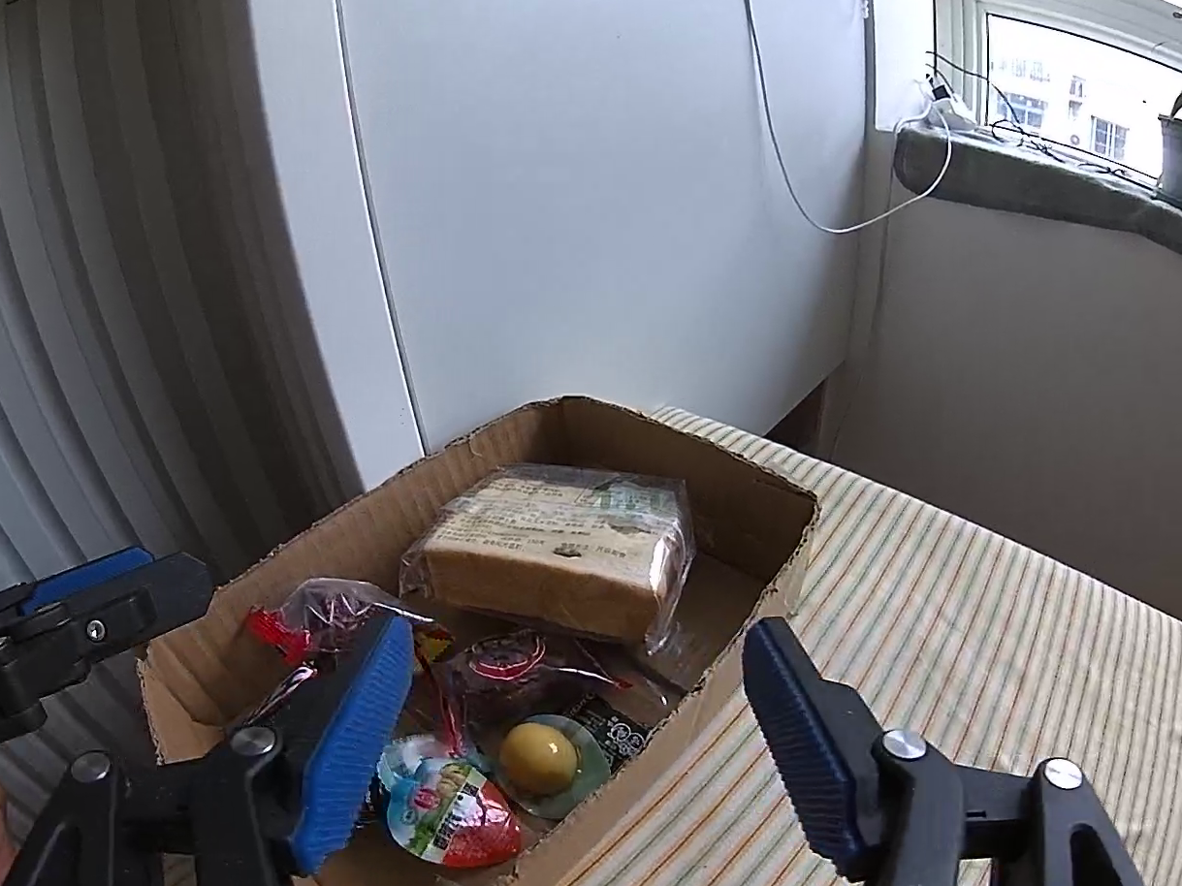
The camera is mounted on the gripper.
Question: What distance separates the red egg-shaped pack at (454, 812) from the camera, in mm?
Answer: It's about 172 mm away.

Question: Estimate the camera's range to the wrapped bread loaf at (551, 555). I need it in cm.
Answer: Somewhere near 23.1 cm.

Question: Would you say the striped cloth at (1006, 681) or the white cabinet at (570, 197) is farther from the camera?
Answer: I'd go with the white cabinet.

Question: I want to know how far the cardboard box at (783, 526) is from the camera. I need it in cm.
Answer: That's 24.8 cm.

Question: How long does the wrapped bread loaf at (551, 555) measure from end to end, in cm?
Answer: Looks like 10.9 cm.

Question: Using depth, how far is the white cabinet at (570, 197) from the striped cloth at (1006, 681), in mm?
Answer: About 324 mm apart.

